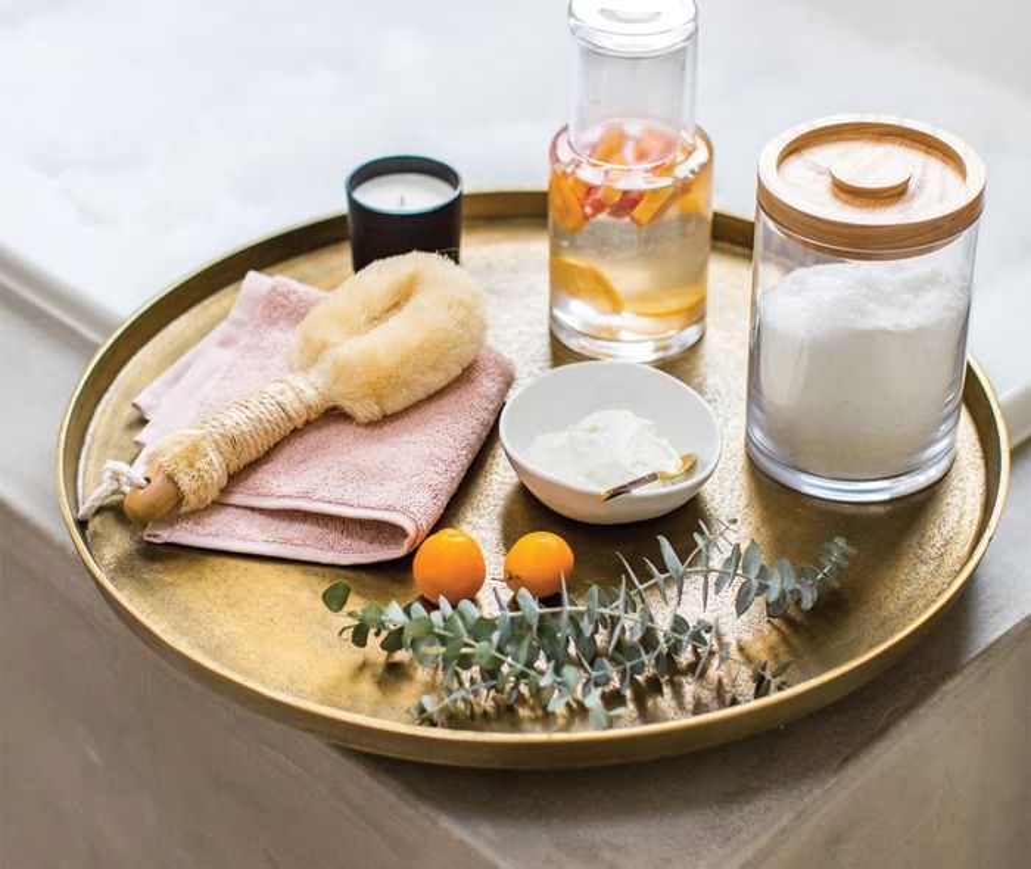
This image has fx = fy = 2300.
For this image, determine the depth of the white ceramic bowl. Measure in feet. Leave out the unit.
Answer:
4.2
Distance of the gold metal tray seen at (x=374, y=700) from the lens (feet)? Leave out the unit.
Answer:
3.7
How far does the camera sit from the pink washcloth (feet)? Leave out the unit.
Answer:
4.1
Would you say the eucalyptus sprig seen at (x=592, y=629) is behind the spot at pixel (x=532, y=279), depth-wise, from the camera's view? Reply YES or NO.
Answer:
NO
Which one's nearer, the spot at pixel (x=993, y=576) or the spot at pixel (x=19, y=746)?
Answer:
spot at pixel (x=993, y=576)
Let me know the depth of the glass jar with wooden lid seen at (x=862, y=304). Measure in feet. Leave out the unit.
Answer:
3.9
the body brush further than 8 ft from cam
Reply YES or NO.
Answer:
NO
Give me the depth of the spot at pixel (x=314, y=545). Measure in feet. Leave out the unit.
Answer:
4.0
